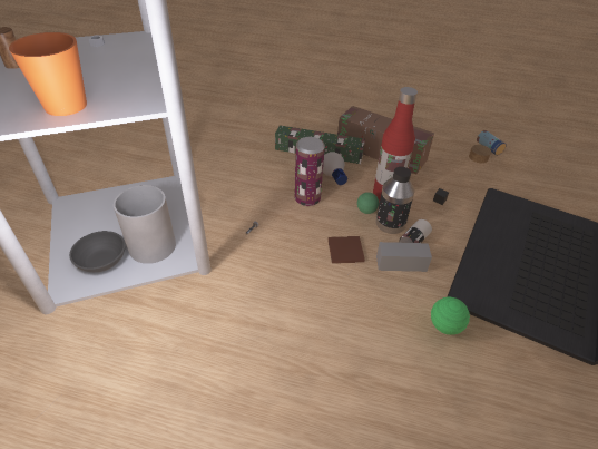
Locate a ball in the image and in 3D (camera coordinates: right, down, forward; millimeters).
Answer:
(450, 315), at (222, 134, 653)

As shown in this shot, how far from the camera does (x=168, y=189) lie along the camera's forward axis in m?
0.908

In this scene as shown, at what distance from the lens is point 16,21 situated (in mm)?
1527

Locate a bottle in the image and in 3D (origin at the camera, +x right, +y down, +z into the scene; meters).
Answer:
(396, 139), at (0.179, -0.154, 0.810)

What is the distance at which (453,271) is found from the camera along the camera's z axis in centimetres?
78.1

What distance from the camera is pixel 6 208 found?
865 mm

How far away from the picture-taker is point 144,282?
0.739 m

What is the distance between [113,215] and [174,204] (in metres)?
0.112

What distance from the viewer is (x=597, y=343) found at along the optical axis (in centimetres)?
66.6

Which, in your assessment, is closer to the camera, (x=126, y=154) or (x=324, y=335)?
(x=324, y=335)

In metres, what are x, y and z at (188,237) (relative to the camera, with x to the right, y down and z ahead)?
(-0.199, 0.024, 0.814)

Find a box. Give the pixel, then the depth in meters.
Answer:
(332, 143), 0.980 meters

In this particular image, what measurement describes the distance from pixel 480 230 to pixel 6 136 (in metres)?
0.758

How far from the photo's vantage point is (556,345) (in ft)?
2.185

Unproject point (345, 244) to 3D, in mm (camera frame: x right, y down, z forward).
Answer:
(85, 36, 812)

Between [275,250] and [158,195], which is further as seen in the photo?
[275,250]

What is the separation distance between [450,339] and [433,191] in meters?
0.360

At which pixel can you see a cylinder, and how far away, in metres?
(480, 154), 1.006 metres

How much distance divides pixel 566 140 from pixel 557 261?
1.510ft

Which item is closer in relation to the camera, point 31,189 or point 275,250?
point 275,250

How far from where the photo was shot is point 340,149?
987 mm
